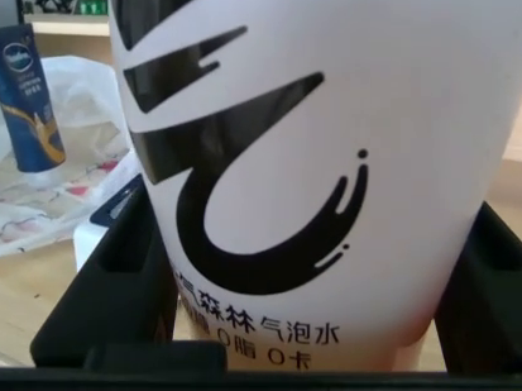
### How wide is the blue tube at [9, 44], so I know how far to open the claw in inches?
2.3 in.

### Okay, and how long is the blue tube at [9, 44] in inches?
6.8 in.

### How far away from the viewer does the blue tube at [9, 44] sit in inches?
18.5 in.

